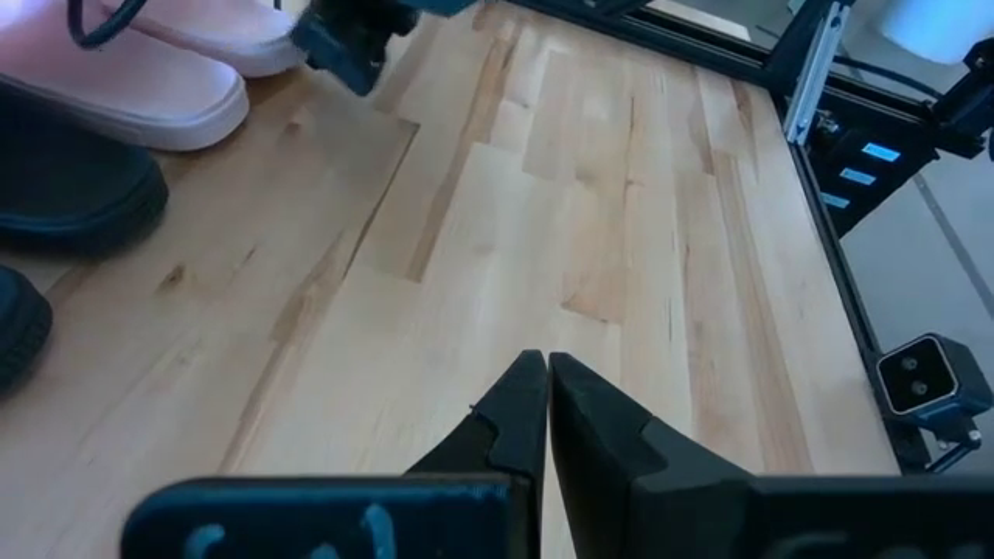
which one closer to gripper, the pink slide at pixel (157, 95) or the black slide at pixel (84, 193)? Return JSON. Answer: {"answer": "black slide"}
